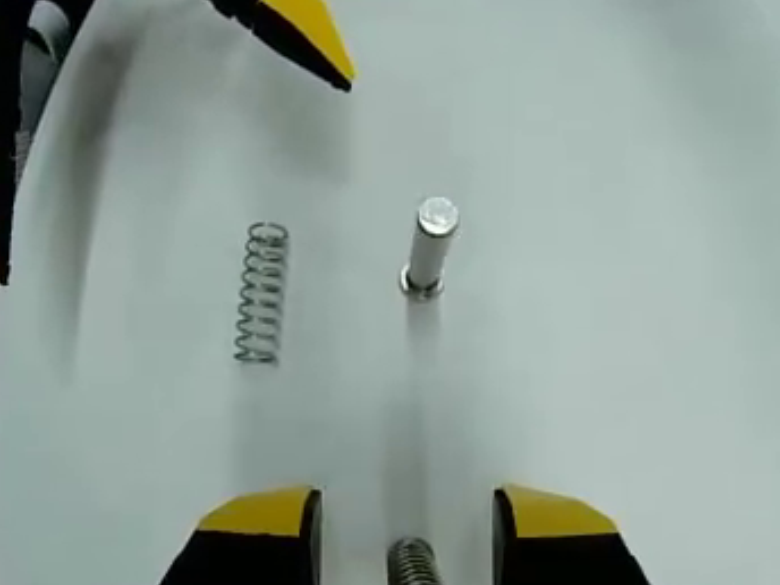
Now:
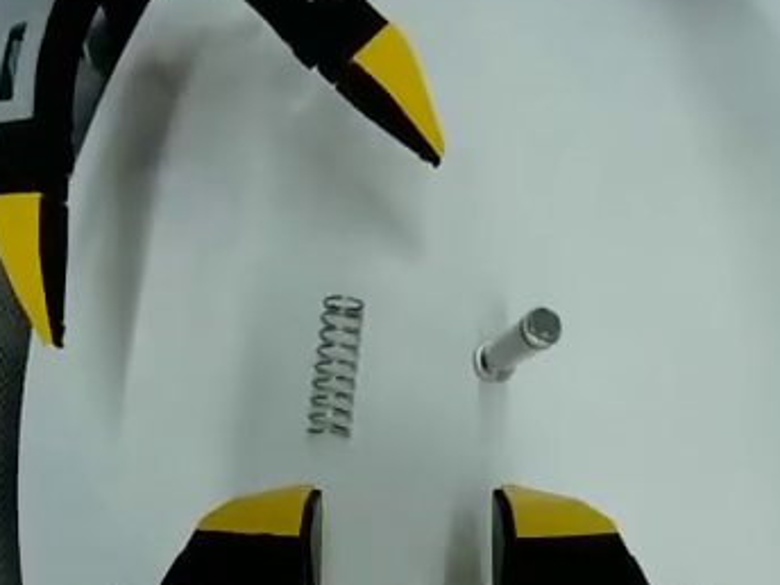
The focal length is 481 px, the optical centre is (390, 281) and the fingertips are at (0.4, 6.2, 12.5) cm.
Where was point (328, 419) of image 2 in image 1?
[254, 344]
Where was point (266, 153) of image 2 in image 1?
[206, 111]
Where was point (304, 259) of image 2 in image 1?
[241, 204]
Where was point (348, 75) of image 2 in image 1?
[259, 17]
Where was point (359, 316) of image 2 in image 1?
[284, 244]
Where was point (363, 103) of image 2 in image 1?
[276, 41]
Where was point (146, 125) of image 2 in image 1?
[97, 99]
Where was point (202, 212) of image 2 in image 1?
[148, 168]
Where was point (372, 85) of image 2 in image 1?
[279, 20]
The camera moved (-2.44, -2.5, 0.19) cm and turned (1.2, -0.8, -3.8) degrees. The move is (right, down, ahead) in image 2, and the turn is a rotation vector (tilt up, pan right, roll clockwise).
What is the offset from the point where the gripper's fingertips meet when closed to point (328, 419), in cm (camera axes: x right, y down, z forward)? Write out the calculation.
In image 1: (254, 344)
Lens distortion: small
Corrected for the turn = (254, 344) rotated by (-1.2, 0.8, 3.8) degrees = (257, 345)
Shift in y = 345 − 419 = -74 px
Pixels from centre = 345 − 281 = 64 px
Depth = (focal length × move down − pixels from centre × move ahead) / shift = (481 × (-2.5) − 64 × 0.19) / (-74) = (-1202.5 − 12.16) / (-74) = -1214.66 / (-74) = 16.4 cm
Right of the camera = (x − centre x) × depth / focal length = (328 − 390) × 16.4 / 481 = -2.1 cm
Down from the camera = (y − centre y) × depth / focal length = (419 − 281) × 16.4 / 481 = 4.7 cm
From the fingertips = (right, down, depth) − fingertips = (-2.1, 4.7, 16.4) − (0.4, 6.2, 12.5) = (-2.5, -1.5, 3.9) cm
Would the fingertips close on that exact spot? no
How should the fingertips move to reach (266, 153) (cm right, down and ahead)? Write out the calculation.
In image 1: (206, 111)
Lens distortion: too large to triangulate
Depth ≈ 20.9 cm
Right of the camera ≈ -5.7 cm
Down from the camera ≈ -5.9 cm
From the fingertips = (right, down, depth) − fingertips = (-5.7, -5.9, 20.9) − (0.4, 6.2, 12.5) = (-6.1, -12.1, 8.4) cm
Would the fingertips close on that exact spot? no
